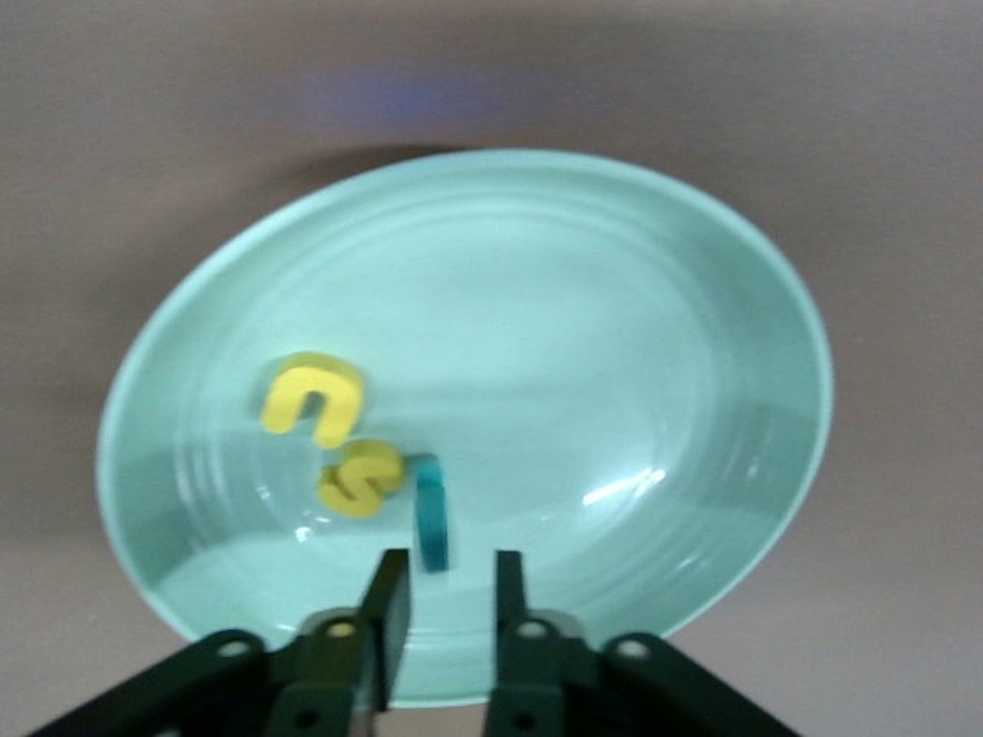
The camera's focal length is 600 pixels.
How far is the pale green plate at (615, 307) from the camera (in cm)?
14.9
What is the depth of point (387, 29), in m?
0.13
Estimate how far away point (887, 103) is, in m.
0.15
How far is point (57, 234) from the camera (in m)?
0.14
